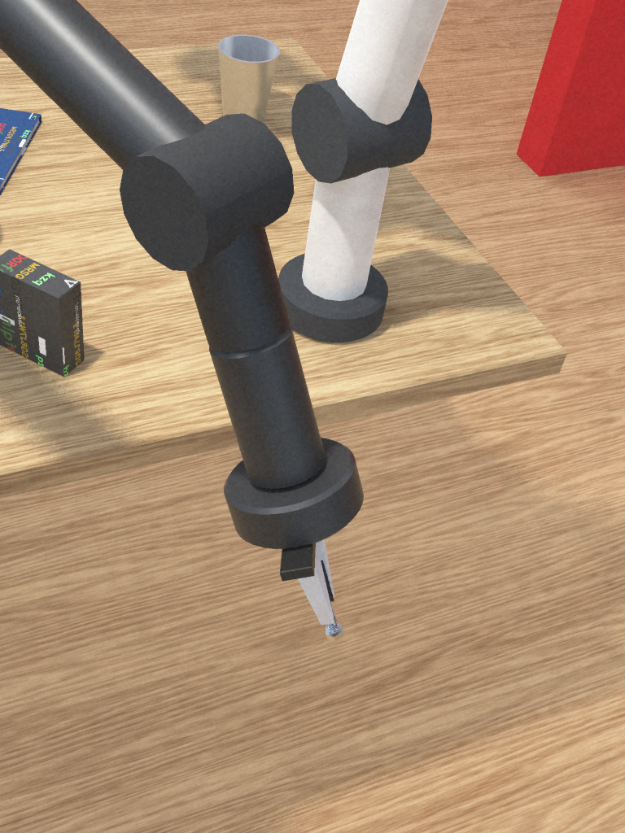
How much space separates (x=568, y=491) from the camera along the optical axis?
1.970 meters

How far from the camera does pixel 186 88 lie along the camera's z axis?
4.066 feet

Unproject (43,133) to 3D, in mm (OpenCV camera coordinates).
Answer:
(-301, -317, 1123)

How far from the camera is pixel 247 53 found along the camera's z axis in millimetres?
1182

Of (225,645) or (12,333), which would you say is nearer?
(12,333)

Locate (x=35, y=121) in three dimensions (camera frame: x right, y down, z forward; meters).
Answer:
(-0.309, -0.329, 1.118)

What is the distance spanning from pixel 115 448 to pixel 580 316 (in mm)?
1797

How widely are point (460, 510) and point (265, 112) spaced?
94.8cm

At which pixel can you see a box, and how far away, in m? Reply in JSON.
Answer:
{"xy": [41, 313], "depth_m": 0.813}

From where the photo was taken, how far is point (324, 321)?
90.5 centimetres

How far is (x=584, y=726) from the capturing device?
5.262 ft

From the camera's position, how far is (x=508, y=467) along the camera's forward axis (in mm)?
1997

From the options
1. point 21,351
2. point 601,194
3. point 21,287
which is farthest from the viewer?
point 601,194

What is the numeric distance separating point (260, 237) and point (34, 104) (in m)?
0.831

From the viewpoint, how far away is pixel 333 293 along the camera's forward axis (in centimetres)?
90.9

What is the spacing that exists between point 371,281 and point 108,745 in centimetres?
89.3

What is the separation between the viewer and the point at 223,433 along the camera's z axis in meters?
0.840

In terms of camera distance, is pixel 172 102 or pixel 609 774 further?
pixel 609 774
